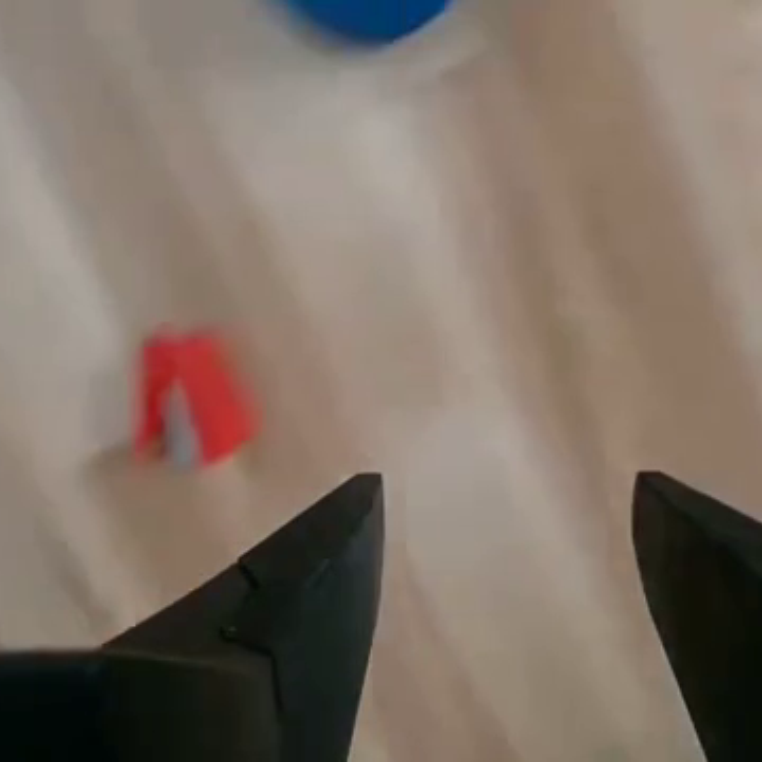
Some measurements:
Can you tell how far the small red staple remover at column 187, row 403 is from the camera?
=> It's about 7.8 in away.
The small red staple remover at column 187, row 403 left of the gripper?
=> yes
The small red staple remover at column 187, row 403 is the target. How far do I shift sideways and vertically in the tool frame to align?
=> Go 3.5 in left and 0.8 in down.
